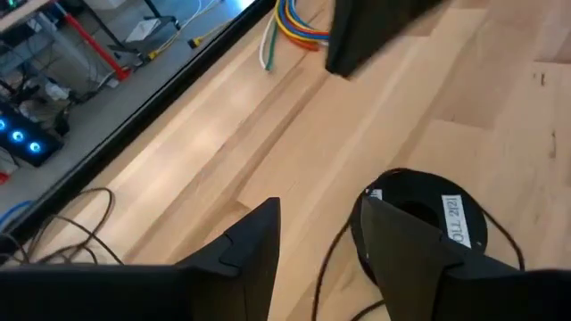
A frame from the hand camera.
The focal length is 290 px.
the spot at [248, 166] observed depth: 27.4 cm
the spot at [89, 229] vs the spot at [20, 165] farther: the spot at [20, 165]
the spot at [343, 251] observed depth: 19.5 cm
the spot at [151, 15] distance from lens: 332.3 cm
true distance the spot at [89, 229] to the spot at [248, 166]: 18.1 cm
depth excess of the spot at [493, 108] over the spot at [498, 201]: 4.2 cm
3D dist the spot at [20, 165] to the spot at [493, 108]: 312.5 cm
